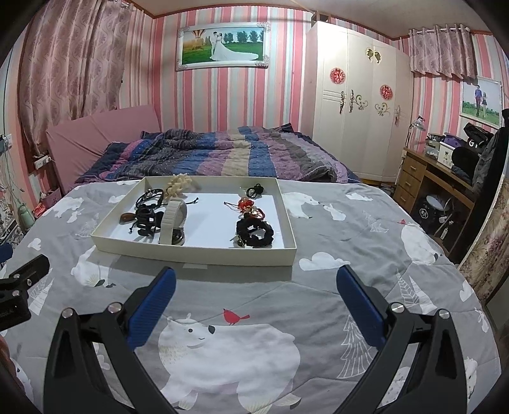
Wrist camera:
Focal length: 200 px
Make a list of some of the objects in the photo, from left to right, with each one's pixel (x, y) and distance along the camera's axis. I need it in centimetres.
- white shallow box: [210, 225], 33.7 cm
- striped quilt: [243, 151], 153.6 cm
- black hair tie: [246, 225], 31.0 cm
- black hair tie: [252, 192], 43.7 cm
- white wardrobe: [358, 91], 187.1 cm

